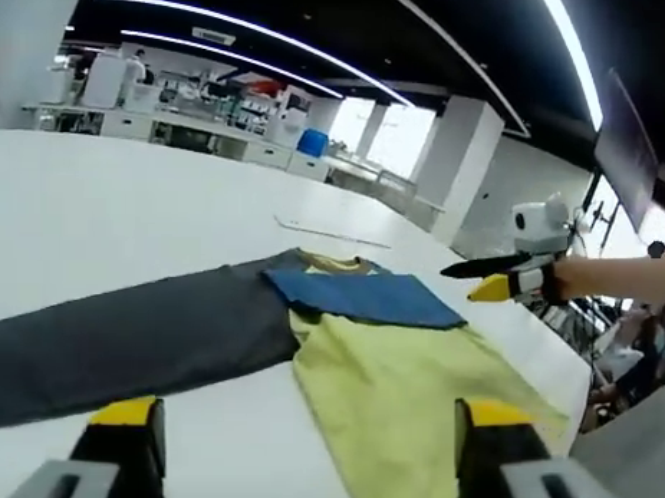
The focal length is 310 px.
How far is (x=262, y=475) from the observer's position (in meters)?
0.137

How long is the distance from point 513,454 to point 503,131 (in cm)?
572.9

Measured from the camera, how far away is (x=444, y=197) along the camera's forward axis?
13.940 ft

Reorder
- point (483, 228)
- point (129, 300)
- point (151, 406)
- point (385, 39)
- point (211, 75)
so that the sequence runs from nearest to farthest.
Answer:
point (151, 406) → point (129, 300) → point (385, 39) → point (483, 228) → point (211, 75)

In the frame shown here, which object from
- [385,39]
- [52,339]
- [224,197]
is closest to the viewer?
[52,339]

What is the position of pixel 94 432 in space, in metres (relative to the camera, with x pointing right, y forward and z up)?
(-0.074, 0.059, -0.056)

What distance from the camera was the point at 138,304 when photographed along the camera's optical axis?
8.65 inches

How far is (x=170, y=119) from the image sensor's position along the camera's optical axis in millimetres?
2017

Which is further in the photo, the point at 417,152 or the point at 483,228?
the point at 417,152

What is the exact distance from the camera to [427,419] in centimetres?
23.0

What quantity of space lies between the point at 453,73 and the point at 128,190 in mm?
4659

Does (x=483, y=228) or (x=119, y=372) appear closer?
(x=119, y=372)

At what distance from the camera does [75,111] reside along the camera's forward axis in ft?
4.759

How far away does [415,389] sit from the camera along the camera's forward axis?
26.4cm

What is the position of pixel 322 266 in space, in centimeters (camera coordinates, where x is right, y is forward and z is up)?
(-1.5, 44.4, -2.5)

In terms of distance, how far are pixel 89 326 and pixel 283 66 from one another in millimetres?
6946

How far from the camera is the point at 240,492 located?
4.74 inches

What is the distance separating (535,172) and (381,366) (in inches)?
210.24

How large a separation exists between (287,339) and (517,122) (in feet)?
17.084

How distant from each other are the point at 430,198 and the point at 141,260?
456.8cm

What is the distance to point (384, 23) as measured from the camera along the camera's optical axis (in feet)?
10.138

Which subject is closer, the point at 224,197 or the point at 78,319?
the point at 78,319

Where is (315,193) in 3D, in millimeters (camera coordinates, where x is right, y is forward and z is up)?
(-55, 989, 186)
